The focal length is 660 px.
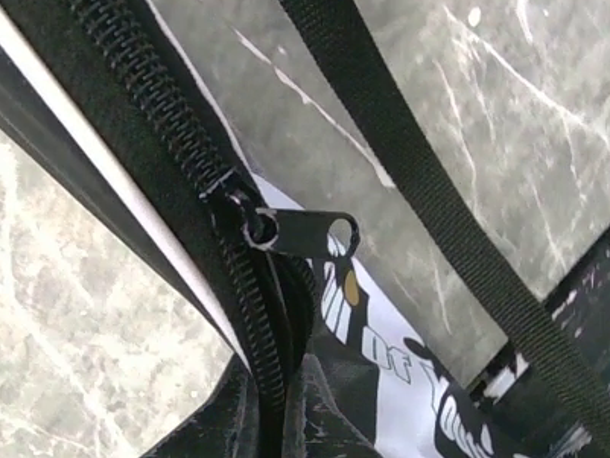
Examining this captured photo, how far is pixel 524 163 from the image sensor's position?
0.345 meters

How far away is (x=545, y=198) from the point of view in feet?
1.151

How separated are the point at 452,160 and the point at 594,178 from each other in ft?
0.270

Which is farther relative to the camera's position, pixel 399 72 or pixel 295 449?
pixel 399 72

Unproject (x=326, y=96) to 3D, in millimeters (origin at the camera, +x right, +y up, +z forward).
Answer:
(10, 63, 322)

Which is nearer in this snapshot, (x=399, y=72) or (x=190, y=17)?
(x=190, y=17)

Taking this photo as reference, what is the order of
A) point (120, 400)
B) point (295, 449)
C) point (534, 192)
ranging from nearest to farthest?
point (295, 449) < point (120, 400) < point (534, 192)

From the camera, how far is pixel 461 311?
0.352m

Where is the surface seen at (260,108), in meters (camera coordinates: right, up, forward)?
(-0.021, 0.056, 0.317)

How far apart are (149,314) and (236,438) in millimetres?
242

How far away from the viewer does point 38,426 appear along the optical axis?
320 millimetres

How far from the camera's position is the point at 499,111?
0.339 meters

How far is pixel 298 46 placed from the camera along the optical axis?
31.6cm

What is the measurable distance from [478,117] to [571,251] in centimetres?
9.2

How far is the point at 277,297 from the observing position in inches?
4.70

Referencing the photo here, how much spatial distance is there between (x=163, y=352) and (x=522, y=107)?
0.221m

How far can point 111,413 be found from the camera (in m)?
0.326

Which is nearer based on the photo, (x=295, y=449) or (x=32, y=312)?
(x=295, y=449)

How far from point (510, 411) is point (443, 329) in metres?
0.067

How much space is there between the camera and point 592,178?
0.354 m

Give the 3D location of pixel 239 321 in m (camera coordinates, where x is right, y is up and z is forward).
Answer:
(-0.011, -0.016, 0.110)

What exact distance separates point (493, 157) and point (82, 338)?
0.741 feet

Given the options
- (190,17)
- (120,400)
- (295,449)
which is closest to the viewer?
(295,449)
